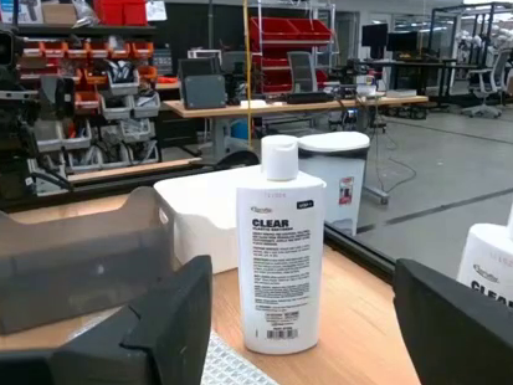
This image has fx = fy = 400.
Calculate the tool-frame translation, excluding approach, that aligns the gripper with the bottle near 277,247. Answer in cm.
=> 0.5 cm left; 8.0 cm down.
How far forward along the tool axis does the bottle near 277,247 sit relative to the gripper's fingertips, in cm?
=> 17.6 cm forward.
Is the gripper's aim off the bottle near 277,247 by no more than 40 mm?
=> No.
